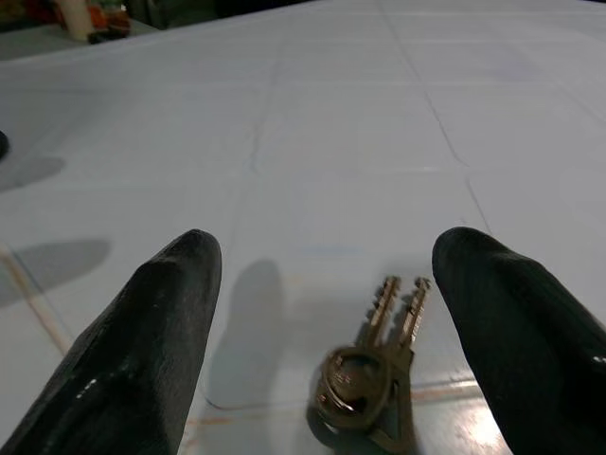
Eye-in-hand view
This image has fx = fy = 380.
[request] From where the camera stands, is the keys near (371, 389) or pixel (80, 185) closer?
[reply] keys near (371, 389)
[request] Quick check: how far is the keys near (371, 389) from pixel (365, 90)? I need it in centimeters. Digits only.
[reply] 20.1
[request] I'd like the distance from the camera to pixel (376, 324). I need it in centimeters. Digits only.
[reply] 12.3
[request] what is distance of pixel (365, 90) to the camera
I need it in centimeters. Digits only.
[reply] 25.4
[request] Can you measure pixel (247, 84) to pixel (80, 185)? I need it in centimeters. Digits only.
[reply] 12.8
